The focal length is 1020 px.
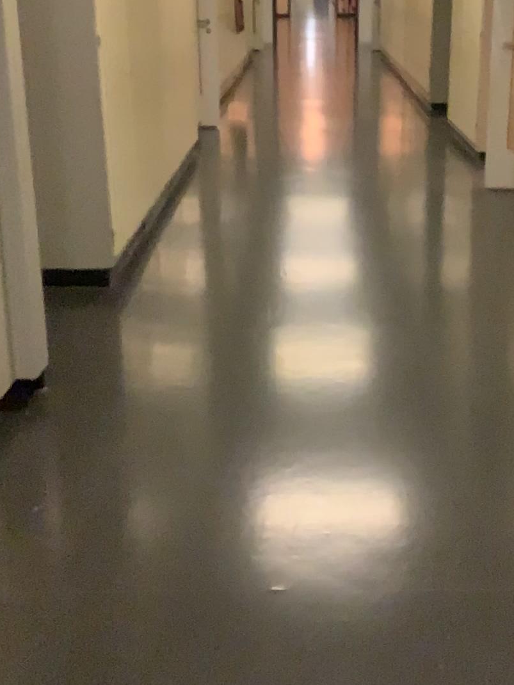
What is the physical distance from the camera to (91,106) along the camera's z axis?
4.50 metres

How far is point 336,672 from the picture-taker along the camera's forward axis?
2.21 m

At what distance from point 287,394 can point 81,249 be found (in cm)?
158

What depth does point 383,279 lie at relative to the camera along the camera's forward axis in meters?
4.87

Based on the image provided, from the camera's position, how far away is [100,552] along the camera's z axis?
2.67 metres

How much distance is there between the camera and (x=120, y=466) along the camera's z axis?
3132 millimetres

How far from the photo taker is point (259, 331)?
4209 mm

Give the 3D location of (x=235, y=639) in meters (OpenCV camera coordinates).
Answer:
(-0.05, 0.66, 2.32)

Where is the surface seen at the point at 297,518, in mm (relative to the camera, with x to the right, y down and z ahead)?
(112, 478, 2809)

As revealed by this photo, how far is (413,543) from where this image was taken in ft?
8.78

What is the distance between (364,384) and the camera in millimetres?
3683

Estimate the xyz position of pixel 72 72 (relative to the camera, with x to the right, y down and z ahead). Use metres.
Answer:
(-0.80, -1.17, 4.43)

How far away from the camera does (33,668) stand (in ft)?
7.37
